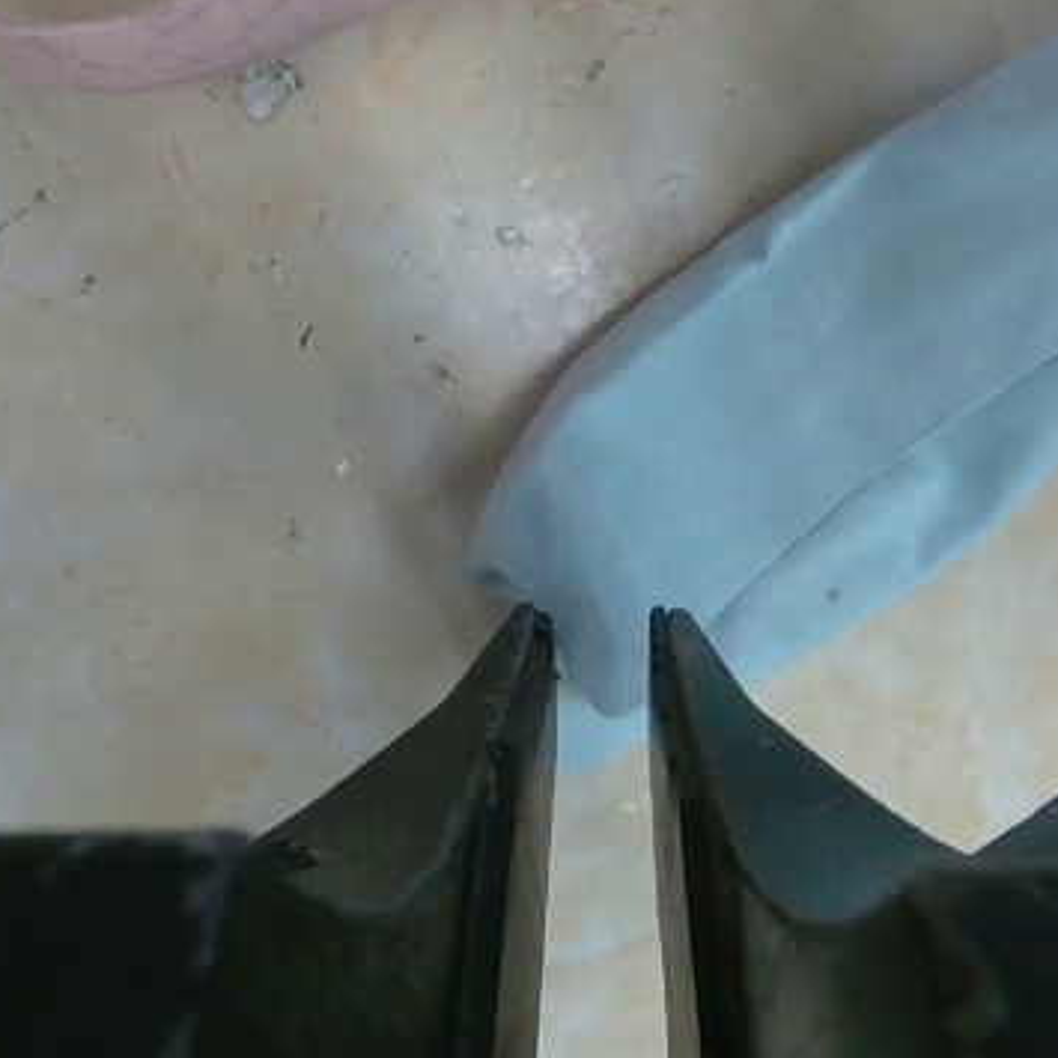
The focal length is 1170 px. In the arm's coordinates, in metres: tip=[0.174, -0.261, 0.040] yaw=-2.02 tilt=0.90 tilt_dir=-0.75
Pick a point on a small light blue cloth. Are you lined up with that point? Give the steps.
Small light blue cloth: pixel (815, 415)
Where the gripper would land, going straight down: (569, 625)
Offset right in the image ≈ 0.037 m
Offset up in the image ≈ 0.029 m
Image right, in the arm's axes = (cos(yaw), sin(yaw)) = (cos(-2.02), sin(-2.02)) = (-0.434, -0.901)
Image up, in the arm's axes = (-sin(yaw), cos(yaw)) = (0.901, -0.434)
Move = offset right · image right + offset up · image up = 0.037 · (-0.434, -0.901) + 0.029 · (0.901, -0.434) = (0.010, -0.046) m
New position = tip + move = (0.174, -0.261) + (0.010, -0.046) = (0.184, -0.307) m
Distance to move = √(0.010² + (-0.046)²) = 0.047 m
Lined up (within 0.02 m)? 0.047 ≥ 0.02, so no
